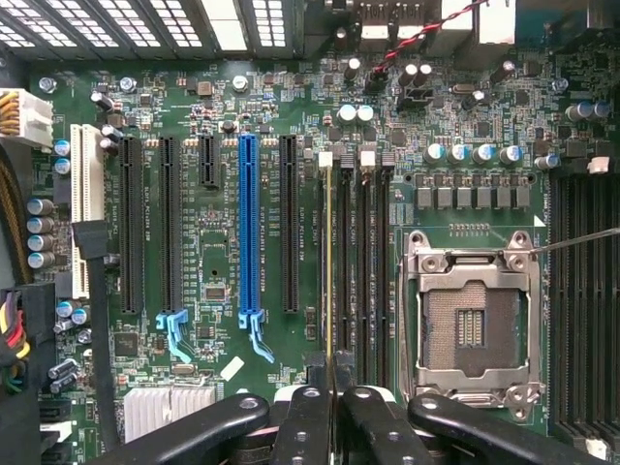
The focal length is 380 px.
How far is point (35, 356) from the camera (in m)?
0.182
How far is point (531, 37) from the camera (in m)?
0.199
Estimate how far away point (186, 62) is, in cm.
19.9
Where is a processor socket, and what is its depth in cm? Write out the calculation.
Pixel: (470, 300)
Opposite edges: (401, 325), (539, 325)
Size in pixels = 539 - 401 = 138 px
Actual size ~ 7.6 cm
Depth = focal length * actual size / size in pixels = 380 * 7.6 / 138 = 20.9 cm
